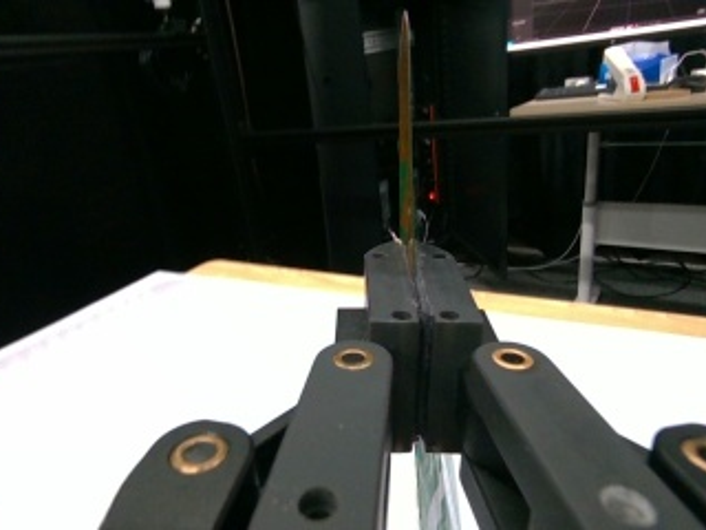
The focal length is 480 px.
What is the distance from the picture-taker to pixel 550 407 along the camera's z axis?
6.0 cm

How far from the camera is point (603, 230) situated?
1.576 m

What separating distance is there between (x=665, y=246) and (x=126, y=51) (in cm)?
172.3

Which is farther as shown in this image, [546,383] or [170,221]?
[170,221]

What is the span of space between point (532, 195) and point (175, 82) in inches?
52.21

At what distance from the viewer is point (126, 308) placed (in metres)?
0.427

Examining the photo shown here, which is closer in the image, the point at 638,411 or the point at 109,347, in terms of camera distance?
the point at 638,411

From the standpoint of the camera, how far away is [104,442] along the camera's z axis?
38.3 cm

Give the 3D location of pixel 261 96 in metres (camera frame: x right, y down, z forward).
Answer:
(-0.286, -0.530, 1.510)

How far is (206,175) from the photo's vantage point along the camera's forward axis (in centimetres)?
160.1

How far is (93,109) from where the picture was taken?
50.75 inches

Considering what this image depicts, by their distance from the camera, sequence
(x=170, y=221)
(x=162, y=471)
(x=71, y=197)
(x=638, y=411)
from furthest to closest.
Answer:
(x=170, y=221) > (x=71, y=197) > (x=638, y=411) > (x=162, y=471)

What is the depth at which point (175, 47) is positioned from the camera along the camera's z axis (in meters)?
1.408

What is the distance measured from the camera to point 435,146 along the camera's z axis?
2029 millimetres

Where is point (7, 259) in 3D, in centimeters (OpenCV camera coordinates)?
(-83.5, -1.3, 117.1)

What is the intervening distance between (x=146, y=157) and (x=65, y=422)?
3.927 ft

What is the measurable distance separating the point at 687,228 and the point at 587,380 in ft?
4.620

